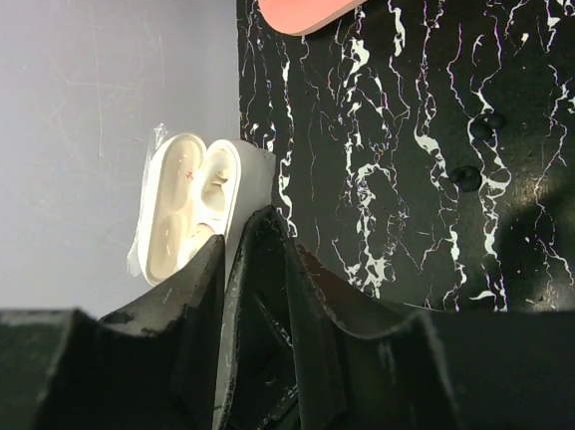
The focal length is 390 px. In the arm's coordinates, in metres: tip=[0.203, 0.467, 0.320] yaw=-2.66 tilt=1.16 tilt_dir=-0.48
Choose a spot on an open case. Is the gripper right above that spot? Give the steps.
Open case: at (184, 207)
Going straight down, the gripper lands at: (261, 246)
Gap right in the picture ≈ -0.025 m
Gap up in the picture ≈ 0.015 m
Picture right, in the arm's axes = (cos(yaw), sin(yaw)) = (cos(-2.66), sin(-2.66)) = (-0.886, -0.463)
Picture up, in the arm's axes = (-sin(yaw), cos(yaw)) = (0.463, -0.886)
Move = gap right × picture right + gap up × picture up = -0.025 × (-0.886, -0.463) + 0.015 × (0.463, -0.886) = (0.029, -0.002) m
Target = tip + move = (0.203, 0.467) + (0.029, -0.002) = (0.232, 0.465) m
Length of the move = √(0.029² + (-0.002)²) = 0.029 m
Lined up (within 0.02 m)? 0.029 ≥ 0.02, so no
